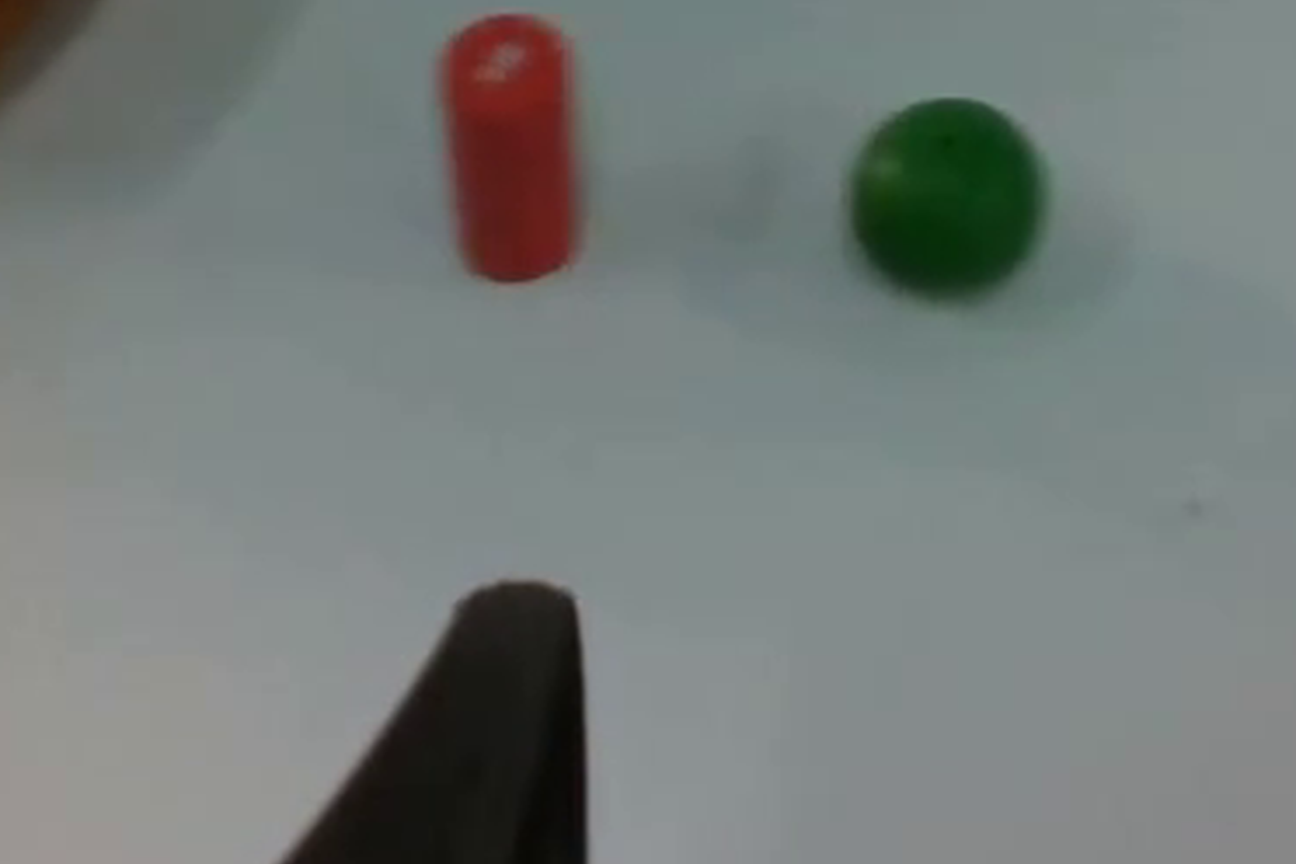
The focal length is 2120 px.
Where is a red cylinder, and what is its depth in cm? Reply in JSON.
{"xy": [506, 71], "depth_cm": 44.3}
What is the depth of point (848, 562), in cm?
43.2
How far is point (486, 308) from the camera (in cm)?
47.7
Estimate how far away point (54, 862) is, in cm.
39.9
